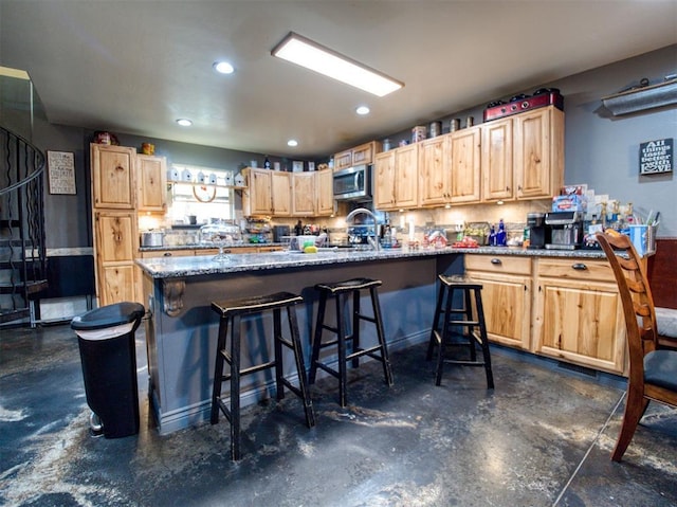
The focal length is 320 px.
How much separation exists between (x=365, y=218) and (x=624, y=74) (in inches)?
126

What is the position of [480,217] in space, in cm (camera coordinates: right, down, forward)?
(161, -41, 366)

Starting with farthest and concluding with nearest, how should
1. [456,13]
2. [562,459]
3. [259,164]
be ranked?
[259,164], [456,13], [562,459]

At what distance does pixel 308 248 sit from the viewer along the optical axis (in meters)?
2.80

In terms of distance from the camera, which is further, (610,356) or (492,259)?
(492,259)

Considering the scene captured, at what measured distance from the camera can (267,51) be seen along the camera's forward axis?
247 cm

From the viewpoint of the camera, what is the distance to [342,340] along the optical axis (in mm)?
2006

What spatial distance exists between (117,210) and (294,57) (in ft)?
9.79

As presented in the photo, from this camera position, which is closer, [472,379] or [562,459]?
[562,459]

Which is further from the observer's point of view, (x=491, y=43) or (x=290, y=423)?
(x=491, y=43)

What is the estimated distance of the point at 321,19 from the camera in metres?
2.12

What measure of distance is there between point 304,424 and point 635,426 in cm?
157

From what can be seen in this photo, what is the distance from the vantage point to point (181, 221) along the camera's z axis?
492 centimetres

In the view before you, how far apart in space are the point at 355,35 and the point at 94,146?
3.42 metres

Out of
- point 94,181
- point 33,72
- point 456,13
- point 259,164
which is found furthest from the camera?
point 259,164

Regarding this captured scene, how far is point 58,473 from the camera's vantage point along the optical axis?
146cm

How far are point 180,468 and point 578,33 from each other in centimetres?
360

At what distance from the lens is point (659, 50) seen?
8.20ft

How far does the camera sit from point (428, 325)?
10.7 ft

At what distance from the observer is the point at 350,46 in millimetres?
2422

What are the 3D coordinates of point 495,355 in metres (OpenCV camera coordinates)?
(1.41, 0.91, 2.91)

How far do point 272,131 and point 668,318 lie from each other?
4337mm

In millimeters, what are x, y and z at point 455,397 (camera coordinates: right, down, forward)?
(762, 937, 2111)
